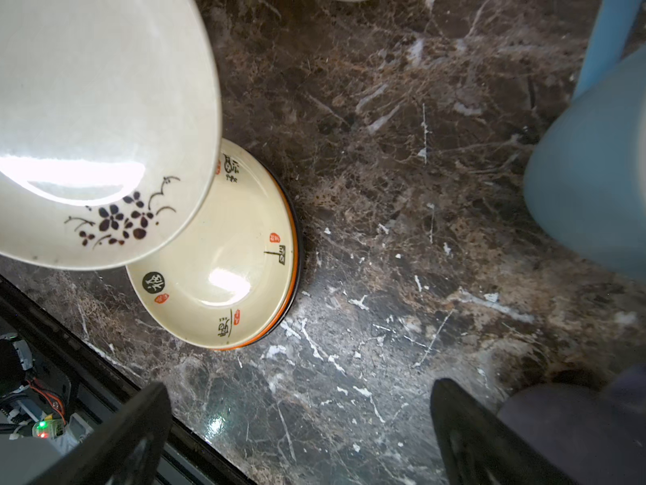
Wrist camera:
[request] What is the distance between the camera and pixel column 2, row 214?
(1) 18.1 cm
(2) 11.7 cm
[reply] (2)
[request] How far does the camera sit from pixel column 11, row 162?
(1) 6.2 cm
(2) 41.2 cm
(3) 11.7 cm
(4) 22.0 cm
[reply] (3)
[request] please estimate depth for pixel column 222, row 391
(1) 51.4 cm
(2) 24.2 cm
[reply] (2)
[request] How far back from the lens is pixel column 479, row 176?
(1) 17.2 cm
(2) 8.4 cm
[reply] (1)
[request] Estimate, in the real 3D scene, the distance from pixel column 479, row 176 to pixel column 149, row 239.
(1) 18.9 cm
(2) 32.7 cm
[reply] (1)
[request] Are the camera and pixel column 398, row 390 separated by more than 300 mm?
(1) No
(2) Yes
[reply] (1)
